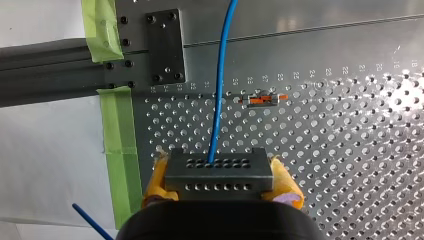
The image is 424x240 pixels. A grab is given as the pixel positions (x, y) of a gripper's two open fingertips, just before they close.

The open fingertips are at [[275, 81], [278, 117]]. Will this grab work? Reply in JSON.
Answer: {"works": true}

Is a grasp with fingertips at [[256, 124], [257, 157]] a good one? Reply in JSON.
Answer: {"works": false, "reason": "misses"}

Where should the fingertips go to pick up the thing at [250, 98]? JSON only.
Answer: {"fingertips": [[264, 83], [264, 117]]}

